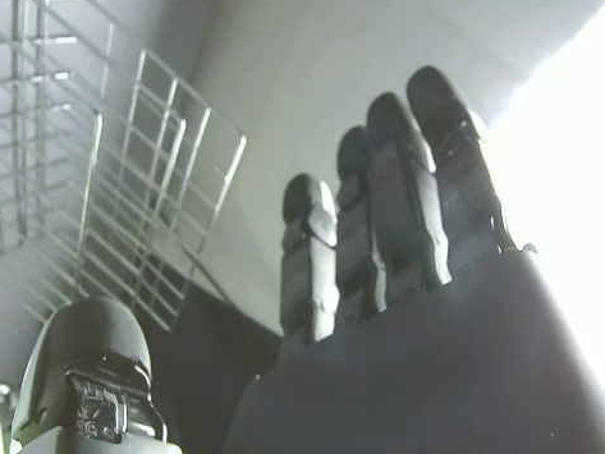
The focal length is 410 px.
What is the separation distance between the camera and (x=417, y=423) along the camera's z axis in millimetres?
62

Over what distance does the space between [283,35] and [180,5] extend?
0.086 meters

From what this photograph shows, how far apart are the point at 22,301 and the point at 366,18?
1.369 ft

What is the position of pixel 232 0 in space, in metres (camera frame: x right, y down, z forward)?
(-0.059, -0.193, 0.369)

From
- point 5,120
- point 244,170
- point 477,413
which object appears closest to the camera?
point 477,413

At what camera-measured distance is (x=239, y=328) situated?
21.26 inches

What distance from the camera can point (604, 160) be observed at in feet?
1.009

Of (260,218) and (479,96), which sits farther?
(260,218)

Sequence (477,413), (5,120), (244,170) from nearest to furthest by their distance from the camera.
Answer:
(477,413) → (5,120) → (244,170)

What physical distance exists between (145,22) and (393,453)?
342 mm

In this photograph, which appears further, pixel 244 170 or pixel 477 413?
pixel 244 170

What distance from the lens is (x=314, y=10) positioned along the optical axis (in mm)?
360

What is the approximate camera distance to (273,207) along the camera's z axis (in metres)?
0.451

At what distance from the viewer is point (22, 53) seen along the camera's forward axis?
25.4 centimetres

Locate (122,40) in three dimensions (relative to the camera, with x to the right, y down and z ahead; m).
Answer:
(-0.125, -0.131, 0.311)

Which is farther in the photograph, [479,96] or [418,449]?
[479,96]

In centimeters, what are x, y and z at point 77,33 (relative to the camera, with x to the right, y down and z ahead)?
(-14.0, -12.1, 27.9)

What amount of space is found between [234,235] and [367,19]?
0.869 ft

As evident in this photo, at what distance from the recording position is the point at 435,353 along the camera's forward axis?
2.57 inches

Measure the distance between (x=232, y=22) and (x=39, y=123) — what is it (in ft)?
0.583

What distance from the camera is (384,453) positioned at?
63mm

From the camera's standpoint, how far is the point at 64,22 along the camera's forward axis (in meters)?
0.267

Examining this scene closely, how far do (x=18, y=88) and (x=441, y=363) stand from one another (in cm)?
31.1
